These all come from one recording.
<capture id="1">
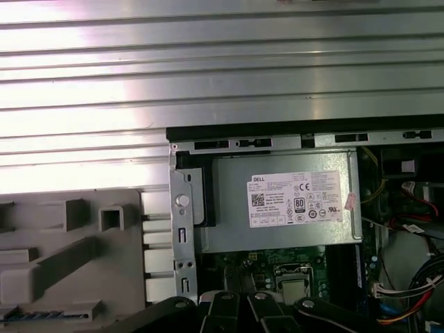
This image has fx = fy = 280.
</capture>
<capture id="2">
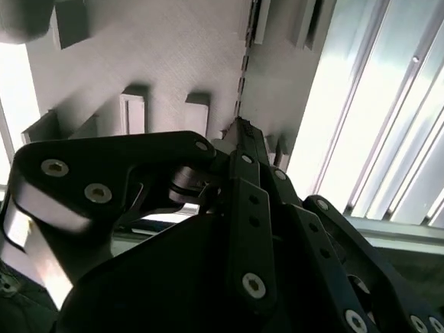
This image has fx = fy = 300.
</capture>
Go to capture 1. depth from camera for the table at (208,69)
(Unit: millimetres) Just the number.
387

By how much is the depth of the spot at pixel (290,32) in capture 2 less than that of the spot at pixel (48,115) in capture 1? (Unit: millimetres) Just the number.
180

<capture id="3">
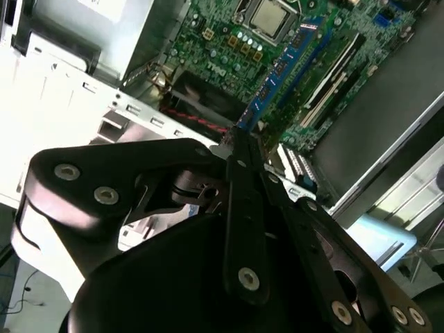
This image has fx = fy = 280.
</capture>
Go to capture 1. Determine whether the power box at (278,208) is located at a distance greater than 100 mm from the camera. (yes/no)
Yes.

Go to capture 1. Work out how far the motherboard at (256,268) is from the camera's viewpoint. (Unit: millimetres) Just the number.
364

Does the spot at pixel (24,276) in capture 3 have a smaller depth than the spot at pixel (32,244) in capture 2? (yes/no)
No.

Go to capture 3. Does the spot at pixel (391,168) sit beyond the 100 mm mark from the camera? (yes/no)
Yes.

